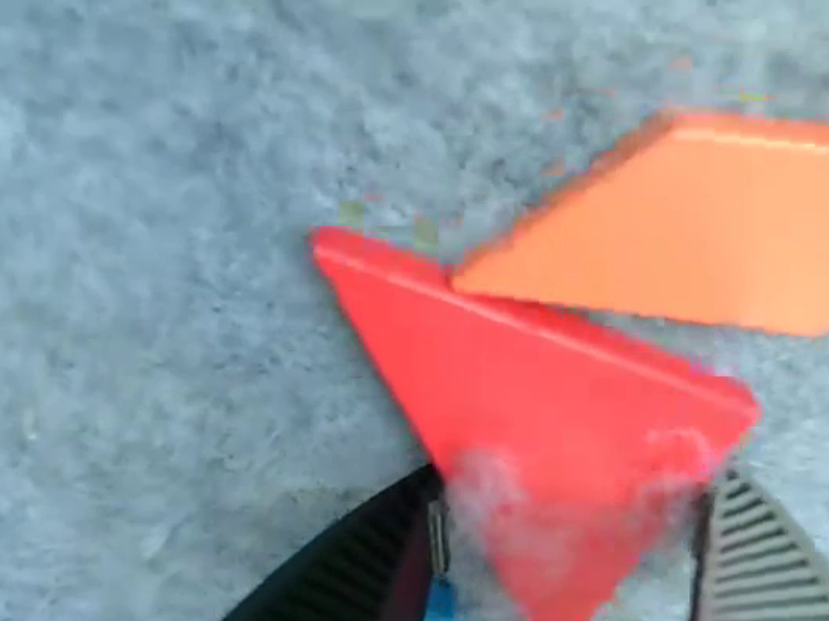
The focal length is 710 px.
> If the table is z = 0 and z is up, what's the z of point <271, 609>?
around 3.3 centimetres
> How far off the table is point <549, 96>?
around 0.0 centimetres
